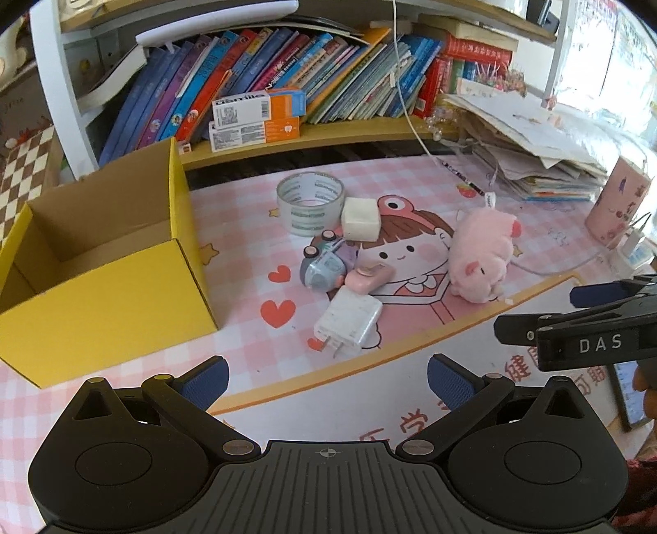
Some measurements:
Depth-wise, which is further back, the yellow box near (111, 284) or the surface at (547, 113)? the surface at (547, 113)
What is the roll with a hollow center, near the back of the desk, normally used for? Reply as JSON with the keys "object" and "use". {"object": "roll of tape", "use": "sticking things together or sealing packages"}
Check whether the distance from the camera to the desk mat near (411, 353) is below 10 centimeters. no
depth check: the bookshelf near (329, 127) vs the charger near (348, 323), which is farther the bookshelf
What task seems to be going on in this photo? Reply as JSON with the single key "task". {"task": "picking up small items from the desk, probably to put them in the open box"}
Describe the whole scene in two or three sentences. A desk with a pink checked mat showing a cartoon girl holds a few small items, including a roll of tape, white plugs and a pink plush pig, with an open yellow box on the left. A shelf packed with books runs along the back, and papers are piled at the right. Black gripper parts fill the bottom of the view, and another black gripper arm reaches in from the right.
